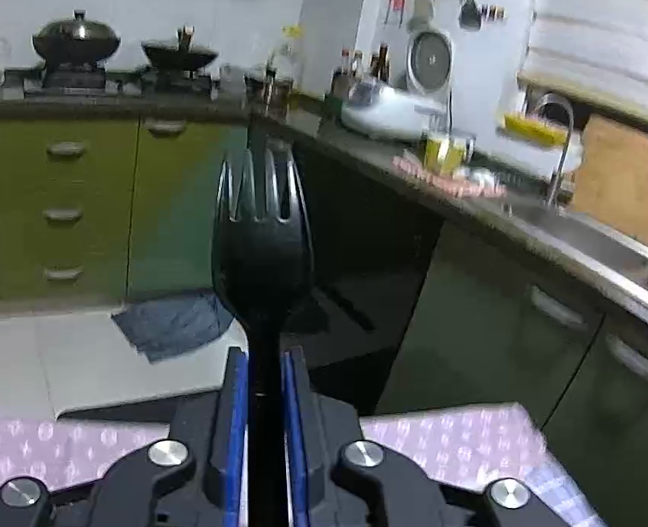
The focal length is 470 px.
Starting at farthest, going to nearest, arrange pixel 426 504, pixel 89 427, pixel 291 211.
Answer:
pixel 89 427
pixel 291 211
pixel 426 504

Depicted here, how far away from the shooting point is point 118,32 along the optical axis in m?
1.635

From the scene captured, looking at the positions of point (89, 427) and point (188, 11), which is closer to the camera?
point (89, 427)

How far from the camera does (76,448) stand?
0.306 m

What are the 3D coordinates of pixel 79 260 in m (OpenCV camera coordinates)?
(-0.841, -0.005, 1.475)

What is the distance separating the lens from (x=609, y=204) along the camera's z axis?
43.58 inches

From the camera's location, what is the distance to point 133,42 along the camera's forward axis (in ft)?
5.563

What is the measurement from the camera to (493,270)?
2.892ft

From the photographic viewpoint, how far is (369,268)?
117.9 cm

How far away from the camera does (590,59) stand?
3.913 feet

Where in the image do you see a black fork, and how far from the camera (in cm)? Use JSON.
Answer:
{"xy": [265, 243], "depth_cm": 12.7}

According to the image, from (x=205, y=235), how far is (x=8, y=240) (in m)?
0.729

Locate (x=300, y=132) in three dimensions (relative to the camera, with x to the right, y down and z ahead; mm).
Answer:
(-65, -383, 1349)

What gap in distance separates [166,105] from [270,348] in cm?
145.8

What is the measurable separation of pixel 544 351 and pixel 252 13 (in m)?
1.881

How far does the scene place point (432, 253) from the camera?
100.9 cm

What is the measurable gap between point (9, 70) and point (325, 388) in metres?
1.641

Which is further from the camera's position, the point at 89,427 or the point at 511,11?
the point at 511,11
